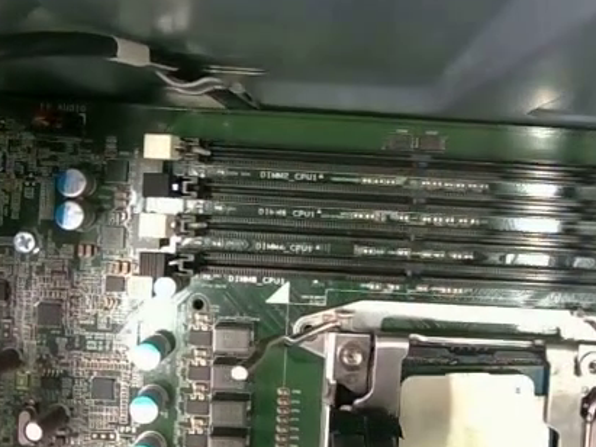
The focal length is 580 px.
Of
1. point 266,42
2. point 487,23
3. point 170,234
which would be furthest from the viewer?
point 170,234

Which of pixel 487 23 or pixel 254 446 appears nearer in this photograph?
pixel 487 23

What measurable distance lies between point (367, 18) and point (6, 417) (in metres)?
0.154

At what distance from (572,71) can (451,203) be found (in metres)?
0.060

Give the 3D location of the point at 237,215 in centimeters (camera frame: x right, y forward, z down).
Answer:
(-1.7, 16.5, -0.2)

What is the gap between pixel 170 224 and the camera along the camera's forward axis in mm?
151

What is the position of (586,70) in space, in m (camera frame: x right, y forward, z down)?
(0.056, 0.108, -0.030)

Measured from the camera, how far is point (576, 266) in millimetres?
164

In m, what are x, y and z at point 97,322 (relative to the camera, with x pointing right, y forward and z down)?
(-0.058, 0.170, 0.029)

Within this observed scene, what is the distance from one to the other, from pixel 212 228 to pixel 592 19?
4.41 inches

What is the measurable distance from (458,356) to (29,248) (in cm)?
12.7

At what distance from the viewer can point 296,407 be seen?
6.68 inches

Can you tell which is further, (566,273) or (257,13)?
(566,273)

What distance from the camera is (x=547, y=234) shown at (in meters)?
0.164

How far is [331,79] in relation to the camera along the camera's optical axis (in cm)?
14.5

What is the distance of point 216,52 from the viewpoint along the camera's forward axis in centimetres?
12.8

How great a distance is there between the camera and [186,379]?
17.0cm

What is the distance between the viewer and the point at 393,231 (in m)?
0.165

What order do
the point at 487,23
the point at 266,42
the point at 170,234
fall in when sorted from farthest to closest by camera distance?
1. the point at 170,234
2. the point at 266,42
3. the point at 487,23

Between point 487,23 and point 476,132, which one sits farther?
point 476,132

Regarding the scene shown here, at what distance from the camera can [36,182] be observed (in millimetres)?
169

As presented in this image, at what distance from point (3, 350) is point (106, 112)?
0.074m

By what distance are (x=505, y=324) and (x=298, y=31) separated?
10.7cm
